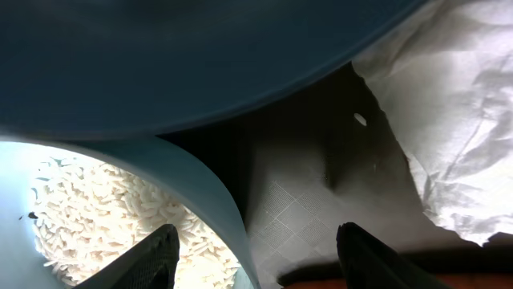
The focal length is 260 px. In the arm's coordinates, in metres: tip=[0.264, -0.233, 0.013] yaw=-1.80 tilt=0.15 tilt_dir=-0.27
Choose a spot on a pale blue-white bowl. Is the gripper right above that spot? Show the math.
Pale blue-white bowl: at (216, 204)
Going straight down, the gripper lands at: (255, 206)
Gap right in the picture ≈ -0.013 m
Gap up in the picture ≈ 0.020 m
Picture right, in the arm's axes = (cos(yaw), sin(yaw)) = (cos(-1.80), sin(-1.80)) = (-0.227, -0.974)
Picture up, in the arm's axes = (-sin(yaw), cos(yaw)) = (0.974, -0.227)
Move = gap right × picture right + gap up × picture up = -0.013 × (-0.227, -0.974) + 0.020 × (0.974, -0.227) = (0.022, 0.008) m
Goal = tip + move = (0.264, -0.233) + (0.022, 0.008) = (0.286, -0.225) m
Distance to move = √(0.022² + 0.008²) = 0.023 m
Lined up (within 0.02 m)? 0.023 ≥ 0.02, so no
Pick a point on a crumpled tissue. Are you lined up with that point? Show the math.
Crumpled tissue: at (453, 104)
Going straight down, the gripper lands at: (255, 206)
Gap right in the picture ≈ 0.056 m
Gap up in the picture ≈ 0.050 m
Picture right, in the arm's axes = (cos(yaw), sin(yaw)) = (cos(-1.80), sin(-1.80)) = (-0.227, -0.974)
Picture up, in the arm's axes = (-sin(yaw), cos(yaw)) = (0.974, -0.227)
Move = gap right × picture right + gap up × picture up = 0.056 × (-0.227, -0.974) + 0.050 × (0.974, -0.227) = (0.036, -0.066) m
Goal = tip + move = (0.264, -0.233) + (0.036, -0.066) = (0.300, -0.299) m
Distance to move = √(0.036² + (-0.066)²) = 0.075 m
Lined up (within 0.02 m)? 0.075 ≥ 0.02, so no
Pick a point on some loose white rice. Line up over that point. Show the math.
Loose white rice: at (112, 213)
Going straight down, the gripper lands at: (255, 206)
Gap right in the picture ≈ -0.061 m
Gap up in the picture ≈ 0.000 m
Picture right, in the arm's axes = (cos(yaw), sin(yaw)) = (cos(-1.80), sin(-1.80)) = (-0.227, -0.974)
Picture up, in the arm's axes = (-sin(yaw), cos(yaw)) = (0.974, -0.227)
Move = gap right × picture right + gap up × picture up = -0.061 × (-0.227, -0.974) + 0.000 × (0.974, -0.227) = (0.014, 0.059) m
Goal = tip + move = (0.264, -0.233) + (0.014, 0.059) = (0.278, -0.174) m
Distance to move = √(0.014² + 0.059²) = 0.061 m
Already lined up (within 0.02 m)? 0.061 ≥ 0.02, so no
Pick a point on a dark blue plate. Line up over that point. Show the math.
Dark blue plate: at (200, 55)
Going straight down, the gripper lands at: (255, 206)
Gap right in the picture ≈ -0.016 m
Gap up in the picture ≈ 0.062 m
Picture right, in the arm's axes = (cos(yaw), sin(yaw)) = (cos(-1.80), sin(-1.80)) = (-0.227, -0.974)
Picture up, in the arm's axes = (-sin(yaw), cos(yaw)) = (0.974, -0.227)
Move = gap right × picture right + gap up × picture up = -0.016 × (-0.227, -0.974) + 0.062 × (0.974, -0.227) = (0.064, 0.002) m
Goal = tip + move = (0.264, -0.233) + (0.064, 0.002) = (0.328, -0.231) m
Distance to move = √(0.064² + 0.002²) = 0.064 m
Already lined up (within 0.02 m)? 0.064 ≥ 0.02, so no
